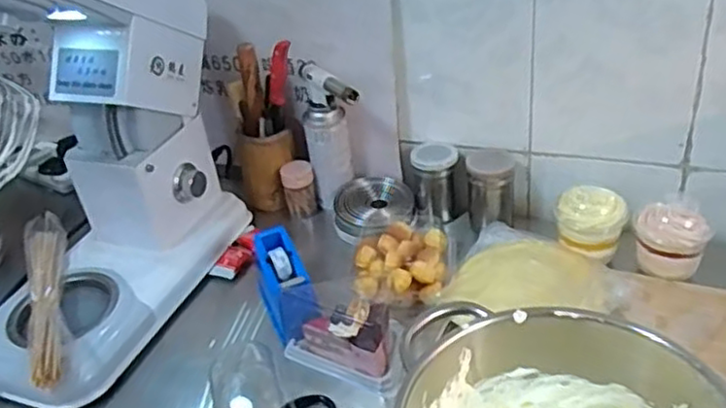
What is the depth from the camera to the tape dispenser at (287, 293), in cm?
87.5
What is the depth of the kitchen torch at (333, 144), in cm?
103.8
